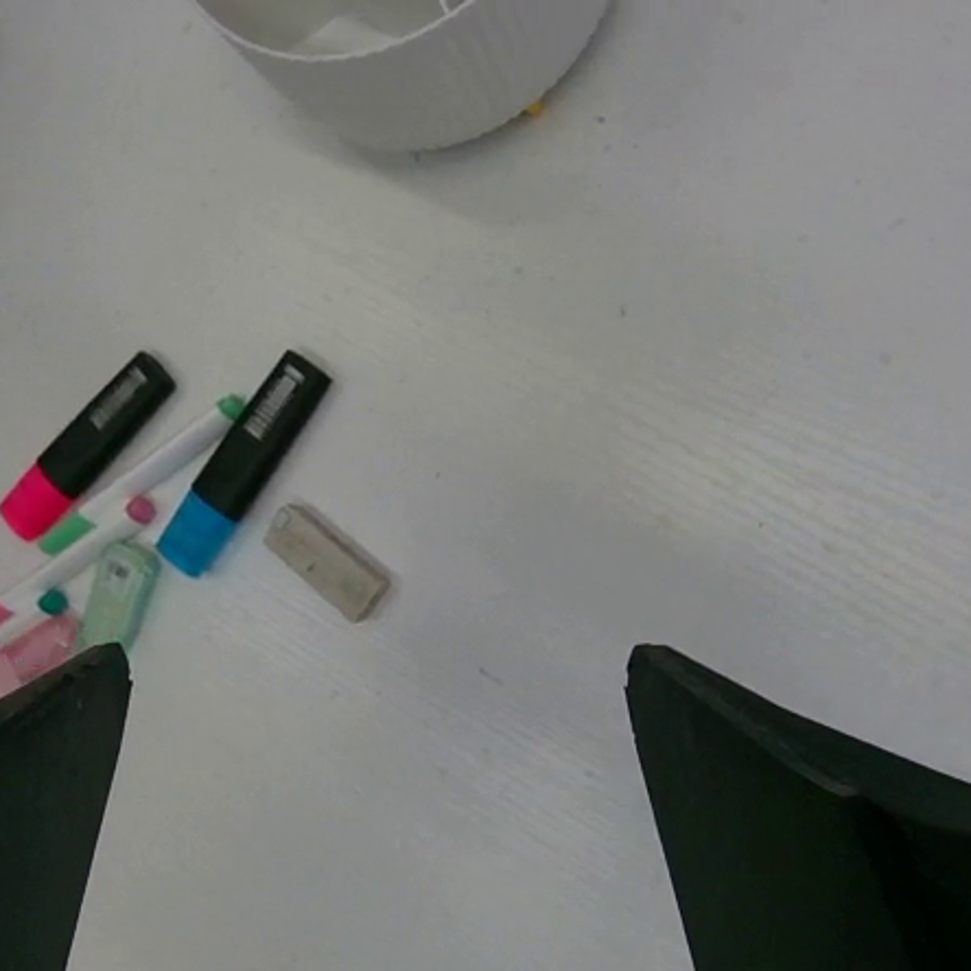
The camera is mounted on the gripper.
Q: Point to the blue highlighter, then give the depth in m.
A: (x=243, y=464), 0.358 m
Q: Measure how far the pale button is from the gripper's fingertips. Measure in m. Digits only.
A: Can't see any pale button.
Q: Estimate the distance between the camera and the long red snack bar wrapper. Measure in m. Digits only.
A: Long red snack bar wrapper not visible.
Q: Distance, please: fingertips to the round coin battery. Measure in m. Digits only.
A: Not in the image.
